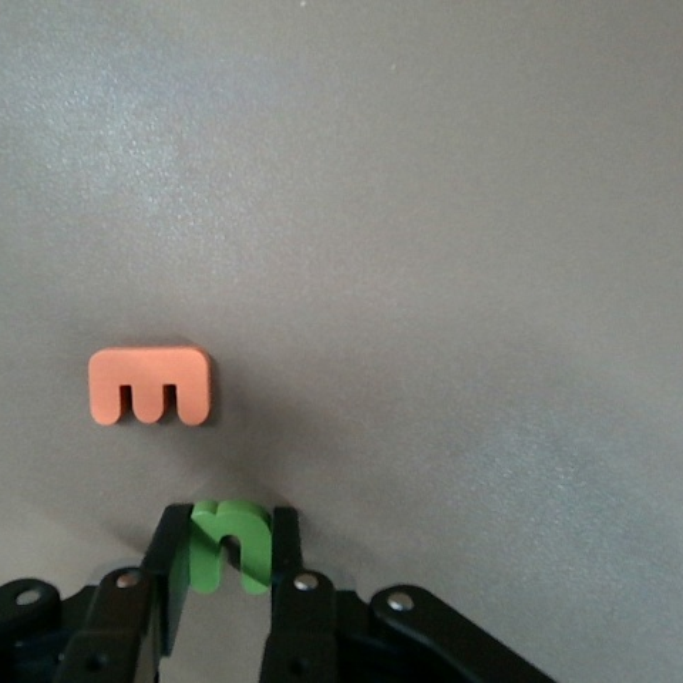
length (the orange letter at pixel (150, 386))	33 millimeters
width (the orange letter at pixel (150, 386))	20 millimeters
lens-to-orange letter at pixel (150, 386) distance	146 millimeters
the orange letter at pixel (150, 386) / the small green letter at pixel (234, 541) distance	51 millimeters
